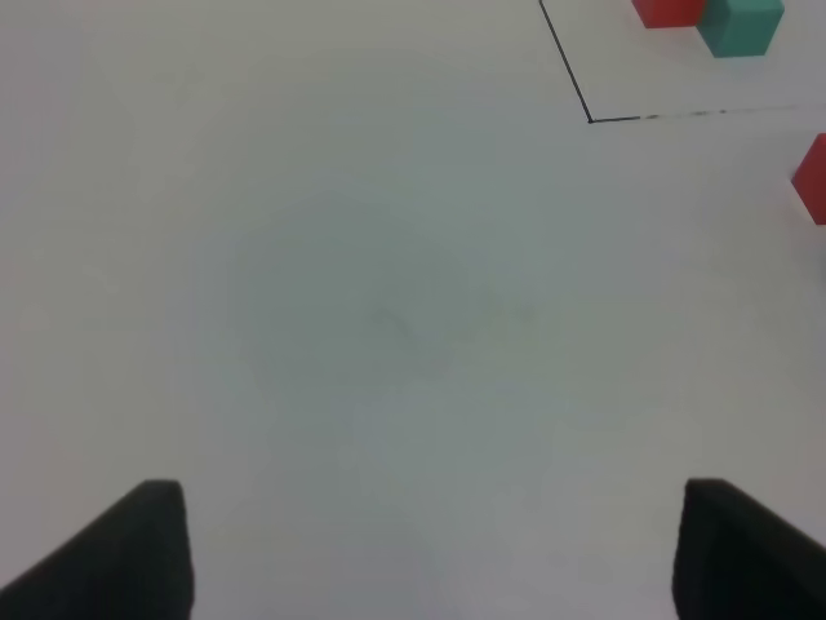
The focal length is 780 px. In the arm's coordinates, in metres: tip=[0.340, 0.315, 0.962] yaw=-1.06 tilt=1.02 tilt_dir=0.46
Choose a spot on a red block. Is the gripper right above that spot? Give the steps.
Red block: at (807, 177)
Spot straight below the gripper: below the image
Error right in the image ≈ 0.246 m
Error up in the image ≈ 0.292 m
Image right, in the arm's axes = (cos(yaw), sin(yaw)) = (cos(-1.06), sin(-1.06)) = (0.489, -0.872)
Image up, in the arm's axes = (-sin(yaw), cos(yaw)) = (0.872, 0.489)
Move = error right · image right + error up · image up = 0.246 · (0.489, -0.872) + 0.292 · (0.872, 0.489) = (0.375, -0.072) m
New position = tip + move = (0.340, 0.315) + (0.375, -0.072) = (0.715, 0.243) m
Distance to move = √(0.375² + (-0.072)²) = 0.382 m
Lined up (within 0.02 m)? 0.382 ≥ 0.02, so no
